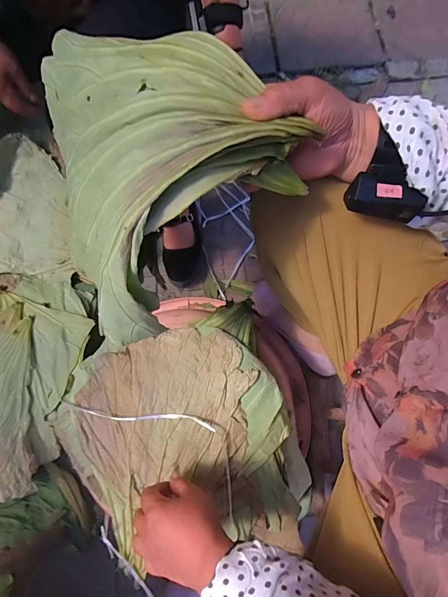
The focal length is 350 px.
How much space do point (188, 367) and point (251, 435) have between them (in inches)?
5.41

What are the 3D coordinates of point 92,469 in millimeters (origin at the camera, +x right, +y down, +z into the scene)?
(-200, 261, 535)

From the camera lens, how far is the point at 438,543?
20.7cm

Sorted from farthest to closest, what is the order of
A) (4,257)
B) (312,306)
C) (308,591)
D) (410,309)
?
(4,257) > (312,306) > (410,309) > (308,591)

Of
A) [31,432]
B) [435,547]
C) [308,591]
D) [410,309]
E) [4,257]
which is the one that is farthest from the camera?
[4,257]

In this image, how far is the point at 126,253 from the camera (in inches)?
10.29

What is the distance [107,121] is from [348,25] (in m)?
1.091

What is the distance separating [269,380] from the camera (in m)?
0.521

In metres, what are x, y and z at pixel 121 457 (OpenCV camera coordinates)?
(-0.154, 0.239, 0.526)

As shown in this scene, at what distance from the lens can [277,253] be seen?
1.446 ft

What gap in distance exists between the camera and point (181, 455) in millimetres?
513

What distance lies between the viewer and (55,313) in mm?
760

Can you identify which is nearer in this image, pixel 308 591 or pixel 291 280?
pixel 308 591

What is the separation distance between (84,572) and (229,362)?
0.523 metres

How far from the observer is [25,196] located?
2.623ft

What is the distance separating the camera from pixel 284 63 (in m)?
1.024

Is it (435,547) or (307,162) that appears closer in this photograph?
(435,547)

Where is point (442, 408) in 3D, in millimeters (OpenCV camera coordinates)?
(152, 77, 244)

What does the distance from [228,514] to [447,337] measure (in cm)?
40.8

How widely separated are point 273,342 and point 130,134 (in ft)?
1.838

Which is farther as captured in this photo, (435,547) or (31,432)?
(31,432)

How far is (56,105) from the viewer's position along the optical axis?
396 mm

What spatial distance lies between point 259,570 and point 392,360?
9.03 inches
